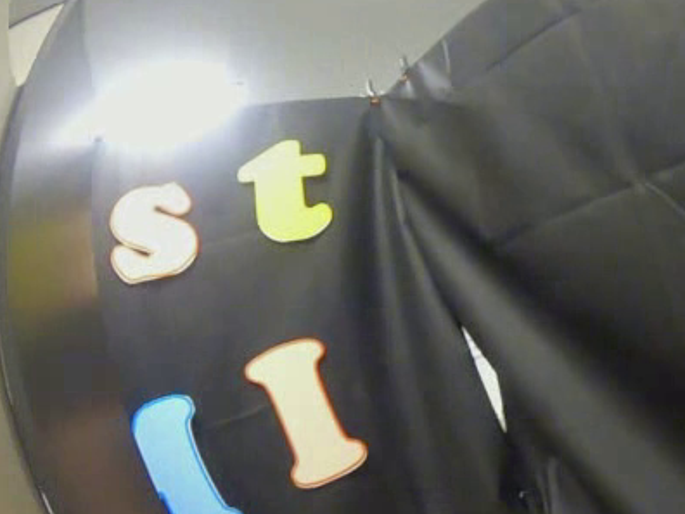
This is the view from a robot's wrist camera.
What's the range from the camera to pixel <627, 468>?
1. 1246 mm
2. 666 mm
2
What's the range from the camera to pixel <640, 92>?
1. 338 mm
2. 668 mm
2
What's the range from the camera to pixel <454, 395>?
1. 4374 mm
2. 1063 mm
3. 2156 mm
2
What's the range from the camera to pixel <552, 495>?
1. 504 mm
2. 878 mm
2
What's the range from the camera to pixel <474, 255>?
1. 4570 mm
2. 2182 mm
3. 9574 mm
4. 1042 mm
4
